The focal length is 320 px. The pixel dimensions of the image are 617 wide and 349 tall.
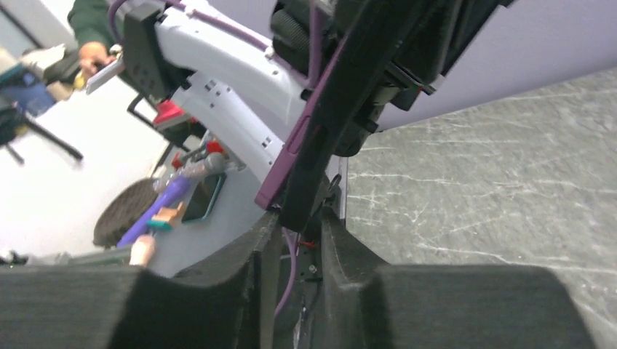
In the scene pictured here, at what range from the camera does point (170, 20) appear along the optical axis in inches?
12.42

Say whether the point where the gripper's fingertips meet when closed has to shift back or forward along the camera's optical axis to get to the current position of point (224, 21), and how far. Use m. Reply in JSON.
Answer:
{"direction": "forward", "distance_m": 0.175}

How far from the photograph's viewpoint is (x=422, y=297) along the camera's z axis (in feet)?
0.130

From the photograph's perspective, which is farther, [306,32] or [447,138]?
[447,138]

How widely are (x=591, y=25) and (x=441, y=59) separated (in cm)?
66.0

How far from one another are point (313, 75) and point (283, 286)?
37.8 cm

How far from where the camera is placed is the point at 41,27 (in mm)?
2471

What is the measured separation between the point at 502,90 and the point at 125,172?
2.598 m

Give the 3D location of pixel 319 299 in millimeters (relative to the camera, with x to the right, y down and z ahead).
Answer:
(9, 192, 480)

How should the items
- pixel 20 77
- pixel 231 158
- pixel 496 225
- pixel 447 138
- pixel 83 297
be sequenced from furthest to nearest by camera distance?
pixel 20 77
pixel 231 158
pixel 447 138
pixel 496 225
pixel 83 297

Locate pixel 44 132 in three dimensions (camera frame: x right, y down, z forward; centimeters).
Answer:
(-182.2, -27.2, 210.4)

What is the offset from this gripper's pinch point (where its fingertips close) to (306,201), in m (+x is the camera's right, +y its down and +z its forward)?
(0.003, -0.008, -0.033)

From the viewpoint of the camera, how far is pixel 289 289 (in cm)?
47.6

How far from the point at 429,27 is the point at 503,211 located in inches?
16.99

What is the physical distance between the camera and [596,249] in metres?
0.379

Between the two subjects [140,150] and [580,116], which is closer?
[580,116]

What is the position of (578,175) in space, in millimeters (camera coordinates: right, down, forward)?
(383, 4, 453)

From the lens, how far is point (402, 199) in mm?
553

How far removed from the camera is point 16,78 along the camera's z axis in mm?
2174

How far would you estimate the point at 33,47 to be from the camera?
8.137 feet

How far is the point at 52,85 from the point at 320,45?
292.6cm

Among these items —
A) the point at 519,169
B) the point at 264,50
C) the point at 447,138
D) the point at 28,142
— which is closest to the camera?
the point at 264,50

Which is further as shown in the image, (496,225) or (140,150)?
(140,150)

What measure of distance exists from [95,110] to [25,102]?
0.405 metres

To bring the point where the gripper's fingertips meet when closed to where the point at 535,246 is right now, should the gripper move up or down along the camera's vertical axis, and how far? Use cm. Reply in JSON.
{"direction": "down", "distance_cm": 7.8}

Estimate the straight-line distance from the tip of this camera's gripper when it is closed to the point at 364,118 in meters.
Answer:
0.152

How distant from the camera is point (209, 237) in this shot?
0.690 metres
